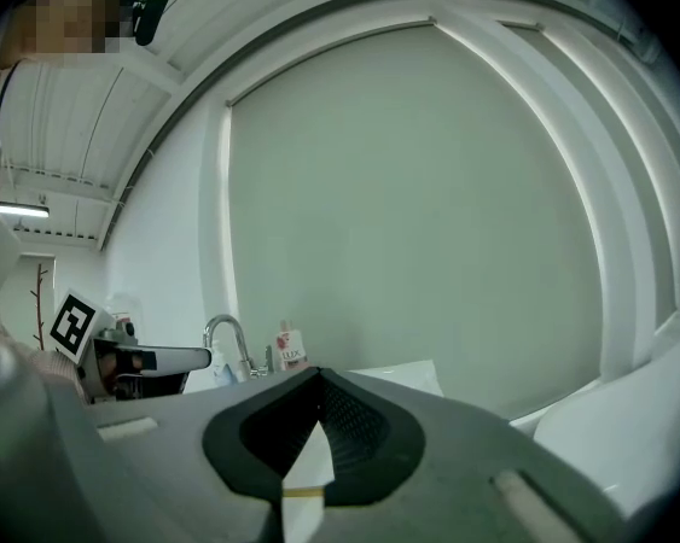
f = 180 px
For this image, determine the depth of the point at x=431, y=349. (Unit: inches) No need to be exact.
About 20 in from the camera.
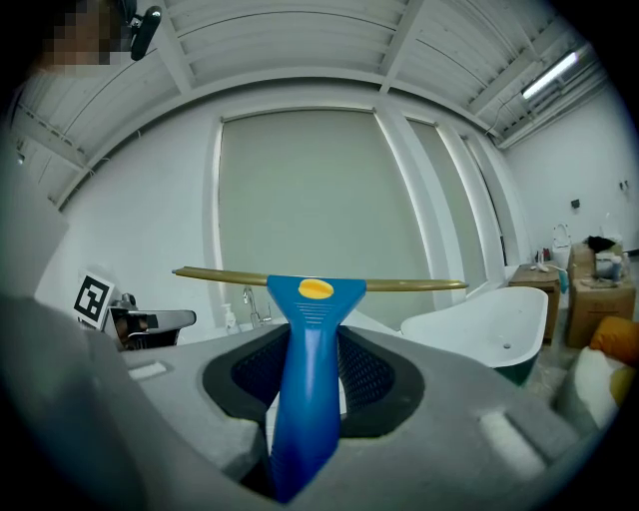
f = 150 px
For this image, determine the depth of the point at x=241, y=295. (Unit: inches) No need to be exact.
About 33 in from the camera.
